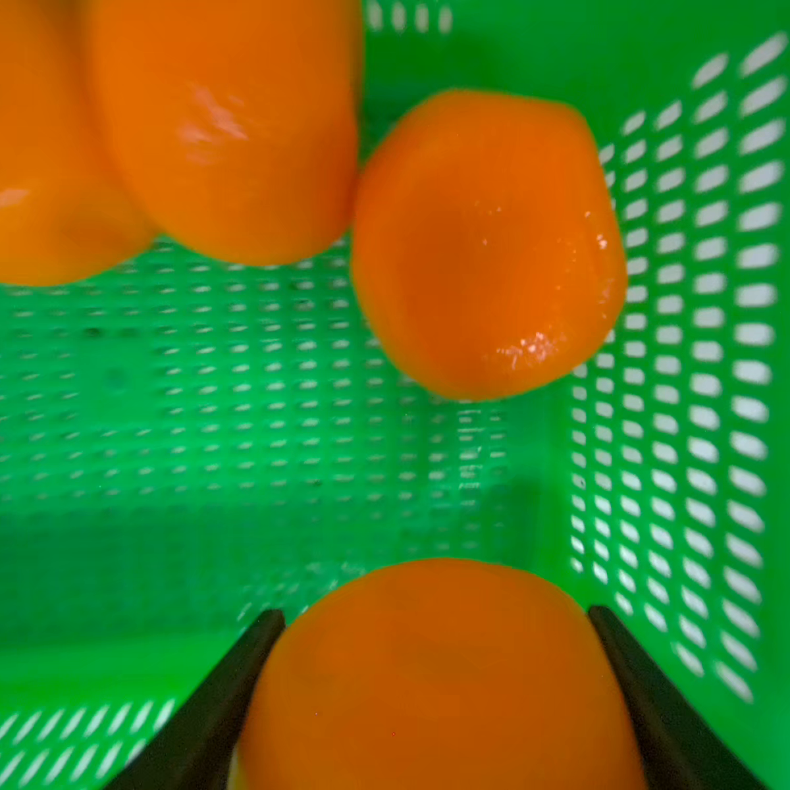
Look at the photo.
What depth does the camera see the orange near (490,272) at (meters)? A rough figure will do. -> 0.10m
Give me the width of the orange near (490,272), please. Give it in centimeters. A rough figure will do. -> 6cm
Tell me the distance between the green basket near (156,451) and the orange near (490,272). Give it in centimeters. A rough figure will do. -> 13cm
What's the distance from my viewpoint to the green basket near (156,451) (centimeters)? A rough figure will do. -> 16cm
